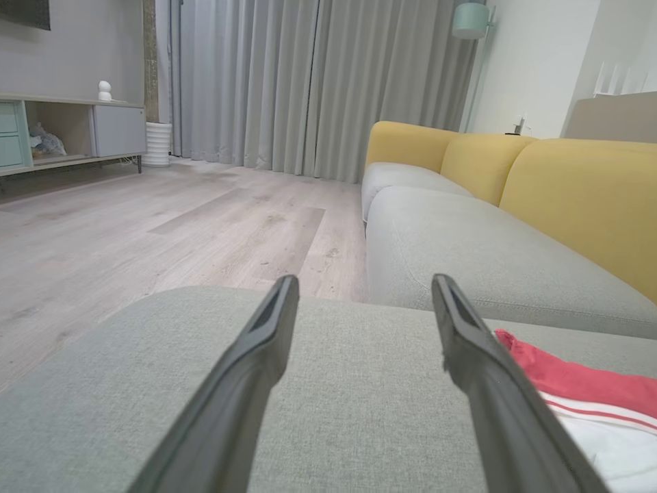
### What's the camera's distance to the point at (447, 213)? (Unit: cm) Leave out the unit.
102

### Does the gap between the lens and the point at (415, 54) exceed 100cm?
yes

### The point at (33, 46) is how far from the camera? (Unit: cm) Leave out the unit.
201

